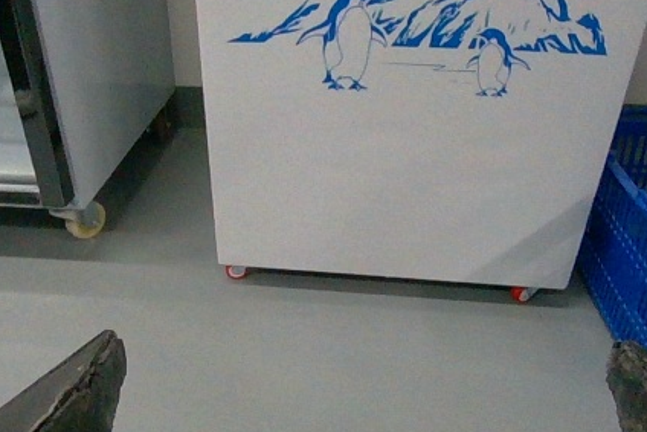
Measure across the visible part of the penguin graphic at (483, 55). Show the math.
Real span ≈ 6.3 cm
Edge pixels: (472, 40), (506, 83)
Apparent span = √((506 - 472)² + (83 - 40)²) = 55 px
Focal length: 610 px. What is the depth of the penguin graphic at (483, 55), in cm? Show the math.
Distance = focal length · real span / apparent span = 610 · 6.3 / 55 = 69.9 cm
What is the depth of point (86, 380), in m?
0.085
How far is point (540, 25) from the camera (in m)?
0.652
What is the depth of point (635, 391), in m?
0.092
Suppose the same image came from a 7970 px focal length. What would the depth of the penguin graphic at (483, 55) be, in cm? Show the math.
Distance = focal length · real span / apparent span = 7970 · 6.3 / 55 = 912.9 cm
